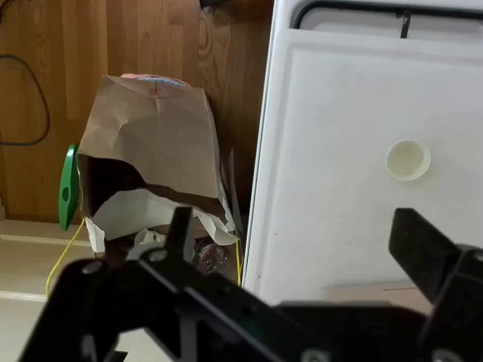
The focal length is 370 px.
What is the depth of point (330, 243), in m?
0.439
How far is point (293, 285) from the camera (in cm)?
45.9
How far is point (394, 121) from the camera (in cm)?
39.5
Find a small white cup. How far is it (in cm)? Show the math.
Position in the image: (409, 154)
Edge pixels: (386, 160), (430, 160)
Size in the image = 430 - 386 = 44 px
Real size ≈ 4.8 cm
Distance = focal length · real size / size in the image = 370 · 4.8 / 44 = 40.4 cm
